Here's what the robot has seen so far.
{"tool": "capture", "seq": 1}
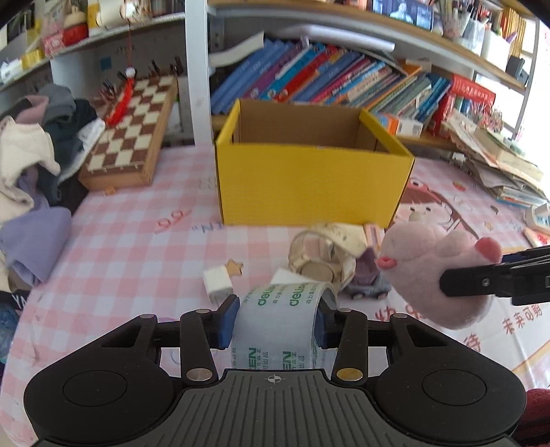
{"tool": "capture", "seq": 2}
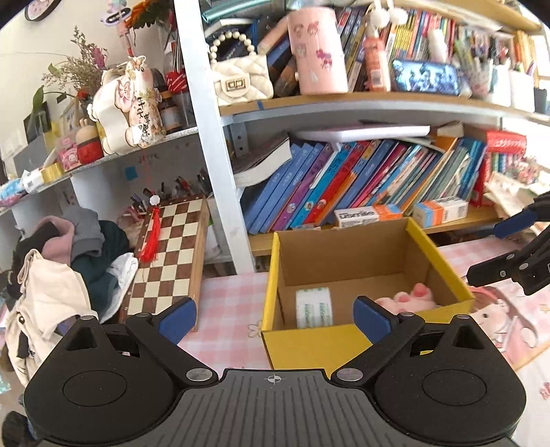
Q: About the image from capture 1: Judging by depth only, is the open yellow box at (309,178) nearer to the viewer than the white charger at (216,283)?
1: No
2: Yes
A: 1: No
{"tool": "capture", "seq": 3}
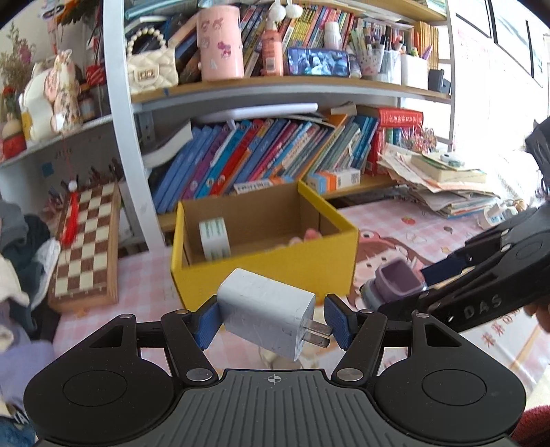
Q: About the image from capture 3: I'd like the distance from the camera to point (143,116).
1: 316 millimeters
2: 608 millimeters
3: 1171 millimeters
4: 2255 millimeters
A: 2: 608 millimeters
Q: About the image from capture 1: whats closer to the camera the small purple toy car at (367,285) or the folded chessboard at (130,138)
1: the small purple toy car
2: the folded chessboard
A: 1: the small purple toy car
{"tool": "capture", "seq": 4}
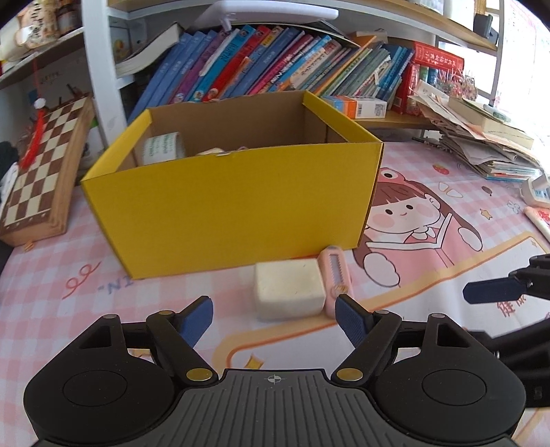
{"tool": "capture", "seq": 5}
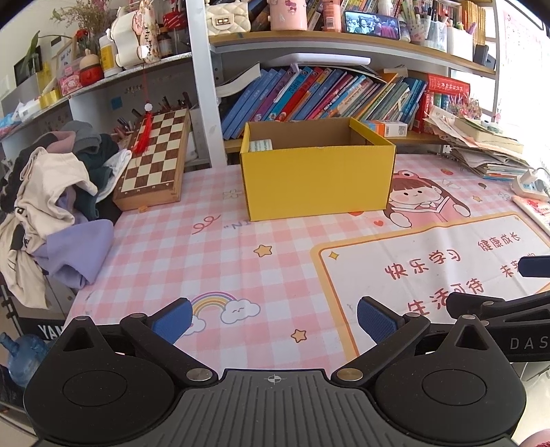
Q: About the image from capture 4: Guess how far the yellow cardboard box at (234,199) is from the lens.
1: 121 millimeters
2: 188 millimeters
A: 2: 188 millimeters
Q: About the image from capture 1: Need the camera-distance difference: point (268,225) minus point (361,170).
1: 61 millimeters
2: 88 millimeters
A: 1: 61 millimeters
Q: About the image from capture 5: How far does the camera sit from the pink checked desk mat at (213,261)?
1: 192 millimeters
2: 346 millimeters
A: 2: 346 millimeters
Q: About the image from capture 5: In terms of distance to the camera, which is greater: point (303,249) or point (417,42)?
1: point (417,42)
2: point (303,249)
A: 1: point (417,42)
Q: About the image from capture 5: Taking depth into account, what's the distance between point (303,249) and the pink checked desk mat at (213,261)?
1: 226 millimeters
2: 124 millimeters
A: 2: 124 millimeters
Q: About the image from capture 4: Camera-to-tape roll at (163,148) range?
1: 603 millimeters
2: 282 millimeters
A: 2: 282 millimeters
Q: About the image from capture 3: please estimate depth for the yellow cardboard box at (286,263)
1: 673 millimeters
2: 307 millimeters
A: 2: 307 millimeters
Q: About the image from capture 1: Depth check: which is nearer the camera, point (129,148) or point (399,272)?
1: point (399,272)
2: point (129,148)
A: 1: point (399,272)
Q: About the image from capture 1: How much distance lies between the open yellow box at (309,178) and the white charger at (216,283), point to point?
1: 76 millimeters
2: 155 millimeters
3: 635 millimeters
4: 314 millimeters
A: 2: 155 millimeters
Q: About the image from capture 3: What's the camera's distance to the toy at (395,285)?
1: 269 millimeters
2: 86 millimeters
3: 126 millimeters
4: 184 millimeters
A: 4: 184 millimeters
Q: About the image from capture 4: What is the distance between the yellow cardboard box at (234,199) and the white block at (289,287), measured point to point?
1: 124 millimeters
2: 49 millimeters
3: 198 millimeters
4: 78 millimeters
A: 4: 78 millimeters
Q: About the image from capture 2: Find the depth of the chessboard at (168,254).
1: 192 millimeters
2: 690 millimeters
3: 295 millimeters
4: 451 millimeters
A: 4: 451 millimeters
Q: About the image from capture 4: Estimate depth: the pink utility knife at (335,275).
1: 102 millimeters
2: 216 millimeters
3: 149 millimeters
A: 2: 216 millimeters
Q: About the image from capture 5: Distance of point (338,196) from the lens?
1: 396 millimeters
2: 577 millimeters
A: 1: 396 millimeters
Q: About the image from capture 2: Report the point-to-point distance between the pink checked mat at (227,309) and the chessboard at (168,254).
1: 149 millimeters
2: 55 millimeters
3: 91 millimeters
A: 1: 149 millimeters
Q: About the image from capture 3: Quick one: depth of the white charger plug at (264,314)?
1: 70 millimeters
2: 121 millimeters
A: 2: 121 millimeters
